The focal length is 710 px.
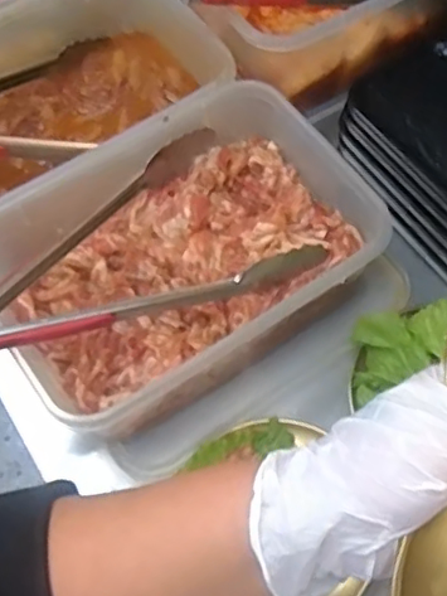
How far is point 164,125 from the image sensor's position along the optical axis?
62.4 centimetres

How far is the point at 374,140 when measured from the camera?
0.624m

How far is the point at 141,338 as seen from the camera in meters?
0.593

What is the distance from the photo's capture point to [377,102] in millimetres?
620

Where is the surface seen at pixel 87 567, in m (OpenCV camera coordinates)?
(-0.054, 0.110, 0.296)

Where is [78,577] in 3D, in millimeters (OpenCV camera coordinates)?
(-58, 114, 296)

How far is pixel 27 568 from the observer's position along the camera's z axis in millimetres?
330

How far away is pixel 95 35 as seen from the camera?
0.788 meters

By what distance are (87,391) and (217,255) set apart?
0.163 metres

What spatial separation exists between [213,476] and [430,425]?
95 mm

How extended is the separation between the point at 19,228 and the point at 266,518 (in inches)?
16.91

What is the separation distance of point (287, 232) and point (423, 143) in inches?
5.61

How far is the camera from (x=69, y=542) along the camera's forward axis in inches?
11.97

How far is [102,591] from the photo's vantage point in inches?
11.57

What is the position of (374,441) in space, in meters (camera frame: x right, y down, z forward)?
(0.059, 0.055, 0.270)

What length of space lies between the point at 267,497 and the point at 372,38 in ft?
1.838

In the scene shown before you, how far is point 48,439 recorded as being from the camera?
0.673 meters

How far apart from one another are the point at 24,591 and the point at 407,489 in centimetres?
18.1
